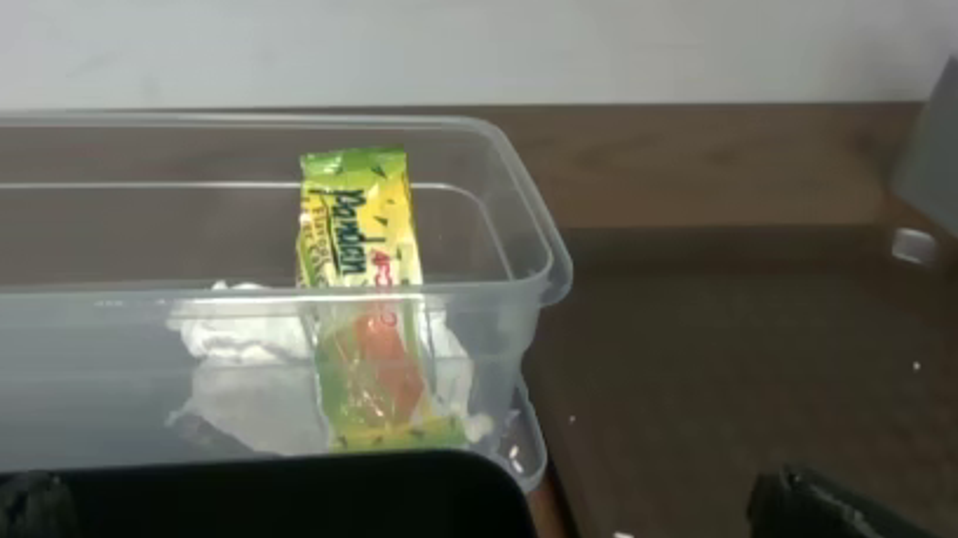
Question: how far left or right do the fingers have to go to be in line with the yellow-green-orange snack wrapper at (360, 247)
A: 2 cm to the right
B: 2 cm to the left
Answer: B

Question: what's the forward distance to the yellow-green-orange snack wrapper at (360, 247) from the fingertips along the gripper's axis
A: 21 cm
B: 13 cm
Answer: A

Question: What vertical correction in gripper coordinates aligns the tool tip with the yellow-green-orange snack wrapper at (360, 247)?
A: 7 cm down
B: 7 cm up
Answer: A

